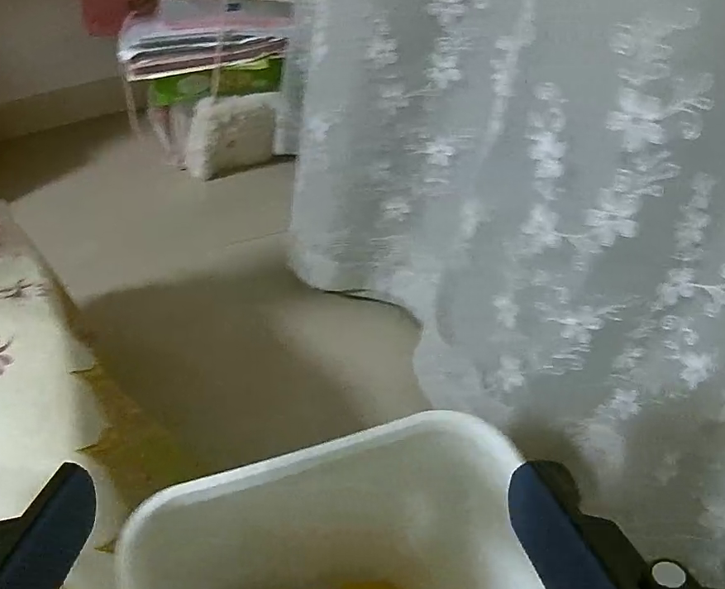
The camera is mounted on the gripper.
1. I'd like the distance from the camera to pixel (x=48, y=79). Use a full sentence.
Pixel (x=48, y=79) appears at a camera distance of 1001 mm.
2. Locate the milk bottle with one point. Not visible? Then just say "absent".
absent
